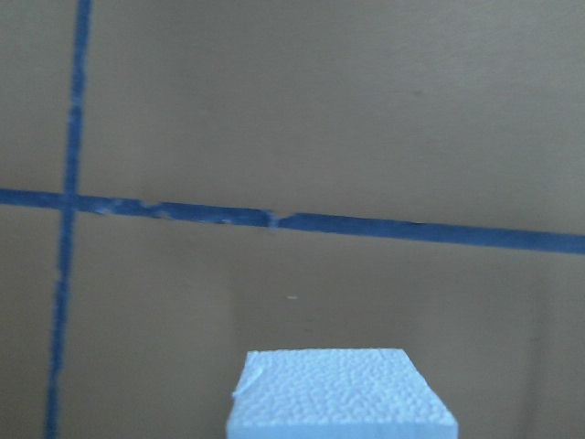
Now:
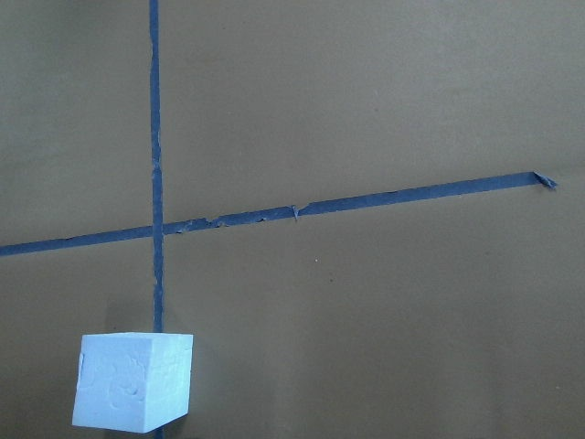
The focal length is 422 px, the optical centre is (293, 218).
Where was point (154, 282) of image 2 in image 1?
[57, 277]
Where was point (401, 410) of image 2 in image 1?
out of view
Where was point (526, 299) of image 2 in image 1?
[563, 409]
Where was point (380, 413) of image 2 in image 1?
out of view
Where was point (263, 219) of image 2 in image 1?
[225, 220]
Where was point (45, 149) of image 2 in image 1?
out of view
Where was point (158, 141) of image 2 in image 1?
[83, 65]
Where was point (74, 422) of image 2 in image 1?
out of view
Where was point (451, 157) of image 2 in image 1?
[512, 190]
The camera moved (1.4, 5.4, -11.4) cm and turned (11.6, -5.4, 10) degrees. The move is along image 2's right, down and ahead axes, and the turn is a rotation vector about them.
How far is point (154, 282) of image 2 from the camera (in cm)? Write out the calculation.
Same point in image 1: (57, 277)
Lens distortion: small
Without the rotation = (57, 277) rotated by (-11.6, 5.4, -10) degrees = (116, 401)
Parallax in y = 401 - 282 = 119 px
Pixels from centre = 401 - 218 = 183 px
Depth = (focal length · move down - pixels from centre · move ahead) / parallax = (422 · 5.4 - 183 · (-11.4)) / 119 = (2278.8 - (-2086.2)) / 119 = 4365 / 119 = 36.7 cm
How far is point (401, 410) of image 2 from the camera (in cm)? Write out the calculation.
Same point in image 1: out of view, so can't triangulate
Depth ≈ 29.9 cm
